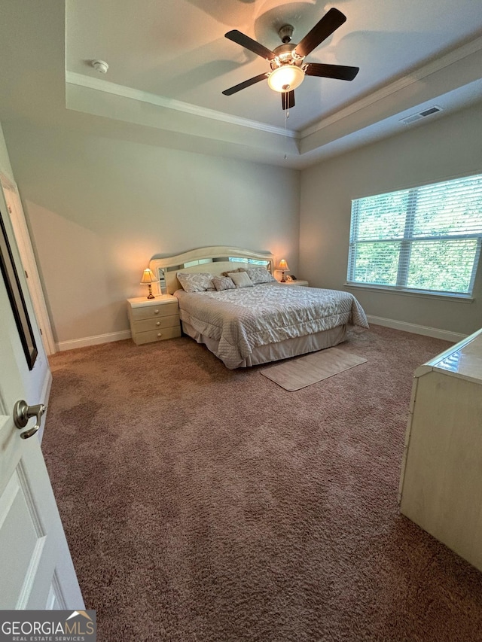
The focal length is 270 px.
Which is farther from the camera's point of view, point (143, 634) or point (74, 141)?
point (74, 141)

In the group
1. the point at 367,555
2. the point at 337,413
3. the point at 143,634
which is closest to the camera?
the point at 143,634

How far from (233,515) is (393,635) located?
2.38ft

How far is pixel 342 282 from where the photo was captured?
4.80 metres

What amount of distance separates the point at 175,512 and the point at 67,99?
375 cm

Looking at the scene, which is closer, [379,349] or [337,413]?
[337,413]

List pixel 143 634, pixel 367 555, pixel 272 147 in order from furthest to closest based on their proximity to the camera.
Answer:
pixel 272 147 > pixel 367 555 > pixel 143 634

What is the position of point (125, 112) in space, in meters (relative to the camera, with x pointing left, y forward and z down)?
(1.29, 2.96, -2.32)

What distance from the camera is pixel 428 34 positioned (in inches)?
90.9

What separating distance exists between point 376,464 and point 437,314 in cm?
284

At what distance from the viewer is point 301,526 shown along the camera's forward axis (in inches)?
50.9

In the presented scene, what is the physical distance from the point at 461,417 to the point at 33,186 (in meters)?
4.41

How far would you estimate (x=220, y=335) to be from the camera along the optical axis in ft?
9.36

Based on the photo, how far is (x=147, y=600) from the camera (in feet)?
3.41

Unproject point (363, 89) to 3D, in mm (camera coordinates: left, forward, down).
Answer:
(-1422, 3088, -2687)

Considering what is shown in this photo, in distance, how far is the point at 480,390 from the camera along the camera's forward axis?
3.31 feet

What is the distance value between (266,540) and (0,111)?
435 centimetres

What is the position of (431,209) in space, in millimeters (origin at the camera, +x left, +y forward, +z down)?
(-2510, 3494, -1466)

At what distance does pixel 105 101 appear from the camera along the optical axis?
2.85 meters

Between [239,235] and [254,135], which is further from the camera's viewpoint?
[239,235]

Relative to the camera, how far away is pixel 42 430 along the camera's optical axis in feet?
6.57

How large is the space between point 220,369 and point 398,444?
5.67 ft

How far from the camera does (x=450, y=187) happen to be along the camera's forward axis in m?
3.28
